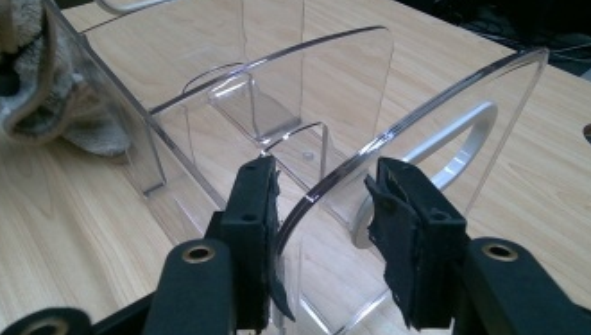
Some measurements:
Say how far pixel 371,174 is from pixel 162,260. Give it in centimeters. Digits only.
17.5

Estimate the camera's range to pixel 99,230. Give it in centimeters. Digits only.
25.3

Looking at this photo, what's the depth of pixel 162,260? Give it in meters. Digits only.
0.238

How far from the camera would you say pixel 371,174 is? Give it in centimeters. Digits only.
10.8

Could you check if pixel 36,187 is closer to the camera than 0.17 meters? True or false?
false

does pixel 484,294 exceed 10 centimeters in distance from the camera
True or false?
false

